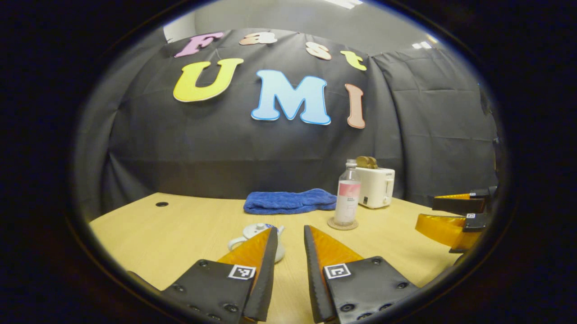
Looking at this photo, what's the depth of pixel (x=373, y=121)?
Its depth is about 29.0 in.
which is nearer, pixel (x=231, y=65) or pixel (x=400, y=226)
That would be pixel (x=400, y=226).
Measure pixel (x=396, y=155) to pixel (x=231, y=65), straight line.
That's roughly 45.4 in.
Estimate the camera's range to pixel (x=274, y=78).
23.3 in, roughly.
